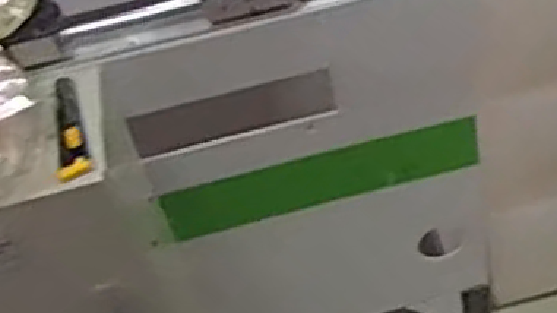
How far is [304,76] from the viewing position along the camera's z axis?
4.089 feet

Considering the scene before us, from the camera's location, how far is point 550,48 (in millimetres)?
1244

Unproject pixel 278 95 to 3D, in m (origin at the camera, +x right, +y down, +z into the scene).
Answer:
(0.001, -0.080, 1.258)

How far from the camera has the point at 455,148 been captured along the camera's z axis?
1.348 meters

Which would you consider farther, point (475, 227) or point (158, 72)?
point (475, 227)

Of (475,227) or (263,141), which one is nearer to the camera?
(263,141)

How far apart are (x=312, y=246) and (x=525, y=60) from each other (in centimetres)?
42.6

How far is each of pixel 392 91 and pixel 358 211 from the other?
0.213 metres

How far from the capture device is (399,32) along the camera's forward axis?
1.217 metres

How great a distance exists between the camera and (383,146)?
1334 millimetres

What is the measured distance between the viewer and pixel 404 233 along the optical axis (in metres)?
1.451

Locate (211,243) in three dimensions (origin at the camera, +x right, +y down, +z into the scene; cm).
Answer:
(-9.2, 12.2, 135.1)

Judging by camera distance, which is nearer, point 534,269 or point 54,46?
point 54,46

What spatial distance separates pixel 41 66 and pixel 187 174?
0.244 meters

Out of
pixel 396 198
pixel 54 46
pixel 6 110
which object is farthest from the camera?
pixel 396 198

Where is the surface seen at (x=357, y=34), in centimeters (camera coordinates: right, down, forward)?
(10.2, -15.7, 121.1)

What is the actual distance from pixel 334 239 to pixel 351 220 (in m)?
0.042

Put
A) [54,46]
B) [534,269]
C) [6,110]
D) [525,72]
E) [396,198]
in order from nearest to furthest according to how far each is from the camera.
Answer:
[6,110]
[54,46]
[525,72]
[396,198]
[534,269]

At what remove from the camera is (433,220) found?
145.7cm

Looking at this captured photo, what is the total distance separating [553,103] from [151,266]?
605 millimetres

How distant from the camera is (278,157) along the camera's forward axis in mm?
1321

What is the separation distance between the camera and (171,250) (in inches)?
51.94

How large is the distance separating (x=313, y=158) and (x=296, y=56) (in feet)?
0.585
